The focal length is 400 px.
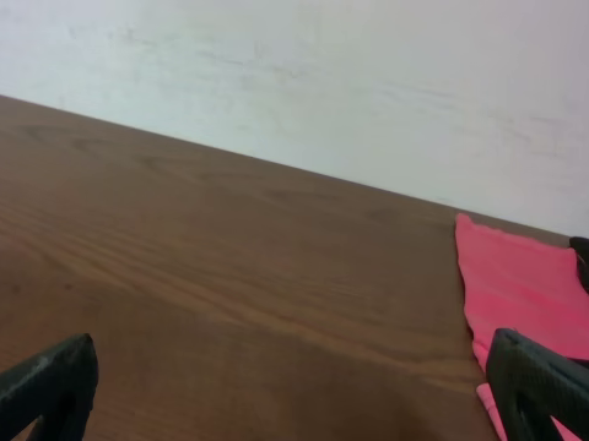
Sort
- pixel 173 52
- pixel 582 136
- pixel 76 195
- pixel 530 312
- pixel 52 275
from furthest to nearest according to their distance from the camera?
pixel 173 52 > pixel 582 136 > pixel 76 195 > pixel 530 312 > pixel 52 275

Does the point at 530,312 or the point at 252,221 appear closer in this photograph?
the point at 530,312

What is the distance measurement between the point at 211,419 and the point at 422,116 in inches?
17.57

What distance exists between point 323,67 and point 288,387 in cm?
41.2

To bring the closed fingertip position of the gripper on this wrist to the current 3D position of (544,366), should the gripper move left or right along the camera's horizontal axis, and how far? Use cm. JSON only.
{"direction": "right", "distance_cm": 4.9}

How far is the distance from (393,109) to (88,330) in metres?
0.442

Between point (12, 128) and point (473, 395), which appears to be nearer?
point (473, 395)

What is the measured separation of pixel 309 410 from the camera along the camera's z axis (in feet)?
0.886

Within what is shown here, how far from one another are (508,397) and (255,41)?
1.777 ft

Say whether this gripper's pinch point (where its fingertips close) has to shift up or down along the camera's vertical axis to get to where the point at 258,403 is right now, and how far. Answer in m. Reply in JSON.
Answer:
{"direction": "down", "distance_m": 0.089}

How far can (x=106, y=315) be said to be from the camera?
30.9 cm

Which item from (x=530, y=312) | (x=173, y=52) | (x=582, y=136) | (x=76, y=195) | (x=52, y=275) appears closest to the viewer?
(x=52, y=275)

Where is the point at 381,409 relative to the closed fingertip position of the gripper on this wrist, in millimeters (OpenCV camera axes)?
(62, 99, 185)

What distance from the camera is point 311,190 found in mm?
557

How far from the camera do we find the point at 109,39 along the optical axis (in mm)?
585

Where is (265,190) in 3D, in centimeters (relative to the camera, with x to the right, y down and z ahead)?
(-3.9, -4.1, 53.5)

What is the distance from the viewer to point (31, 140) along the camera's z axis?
1.798 ft

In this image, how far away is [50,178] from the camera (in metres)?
0.471

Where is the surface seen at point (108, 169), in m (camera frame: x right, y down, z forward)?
(-0.242, -0.067, 0.513)

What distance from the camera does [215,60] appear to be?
56.3 centimetres

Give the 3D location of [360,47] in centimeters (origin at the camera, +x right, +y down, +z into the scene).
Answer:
(8.4, -22.4, 51.1)

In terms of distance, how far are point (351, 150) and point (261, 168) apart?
13.4cm

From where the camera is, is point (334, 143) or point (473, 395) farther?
point (334, 143)

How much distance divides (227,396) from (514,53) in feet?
1.611

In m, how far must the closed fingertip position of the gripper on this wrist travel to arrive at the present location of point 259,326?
0.240

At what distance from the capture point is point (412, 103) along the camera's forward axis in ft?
1.730

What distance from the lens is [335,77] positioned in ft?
1.755
